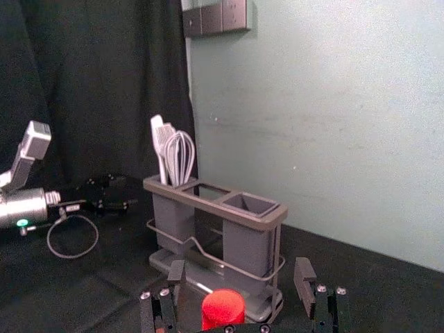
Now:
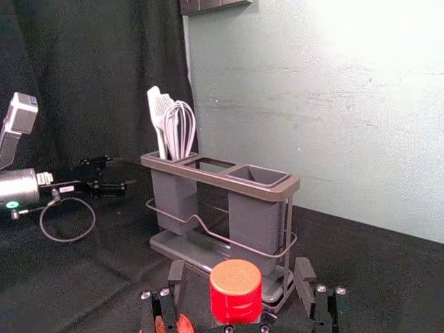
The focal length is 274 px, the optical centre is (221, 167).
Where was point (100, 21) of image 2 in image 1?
[107, 43]
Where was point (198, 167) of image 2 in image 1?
[196, 192]
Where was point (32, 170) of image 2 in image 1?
[41, 190]
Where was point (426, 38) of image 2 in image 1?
[412, 70]
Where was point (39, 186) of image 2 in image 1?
[47, 205]
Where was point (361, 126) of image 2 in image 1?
[353, 149]
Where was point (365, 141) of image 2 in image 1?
[357, 162]
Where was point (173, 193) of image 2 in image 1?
[172, 216]
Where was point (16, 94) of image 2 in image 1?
[31, 122]
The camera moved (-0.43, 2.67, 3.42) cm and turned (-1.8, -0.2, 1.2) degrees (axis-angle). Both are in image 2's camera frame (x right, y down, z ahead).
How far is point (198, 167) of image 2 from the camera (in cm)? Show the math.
Same point in image 1: (196, 192)
Lens distortion: small
Without the rotation = (196, 192) rotated by (1.8, 0.2, -1.2) degrees = (197, 184)
Disparity in y = 184 − 167 = 17 px
Pixels from centre = 184 − 167 = 17 px
Depth = (focal length × move down − pixels from centre × move ahead) / disparity = (274 × 2.67 − 17 × 3.42) / 17 = (731.58 − 58.14) / 17 = 673.44 / 17 = 39.6 cm
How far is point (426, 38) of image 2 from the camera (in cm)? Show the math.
Same point in image 1: (412, 70)
Lens distortion: small
Without the rotation = (412, 70) rotated by (1.8, 0.2, -1.2) degrees = (414, 56)
Disparity in y = 56 − 38 = 18 px
Pixels from centre = 56 − 167 = -111 px
Depth = (focal length × move down − pixels from centre × move ahead) / disparity = (274 × 2.67 − (-111) × 3.42) / 18 = (731.58 − (-379.62)) / 18 = 1111.2 / 18 = 61.7 cm
